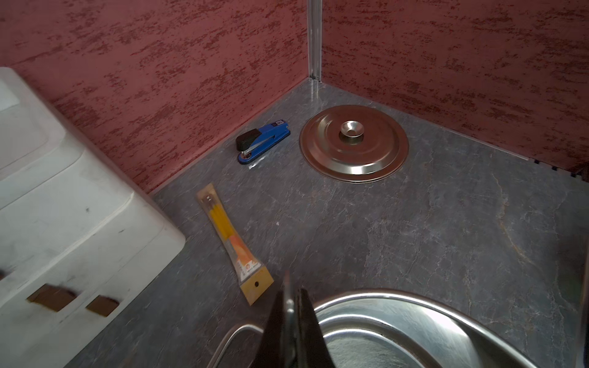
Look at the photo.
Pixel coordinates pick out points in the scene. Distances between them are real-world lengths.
| pixel x=115, y=110 to pixel x=350, y=158 dist | 479 mm |
| distant one of pixel x=115, y=110, pixel x=358, y=132 | Pixel x=358, y=132 |
| camera range to pixel x=350, y=158 | 473 mm |
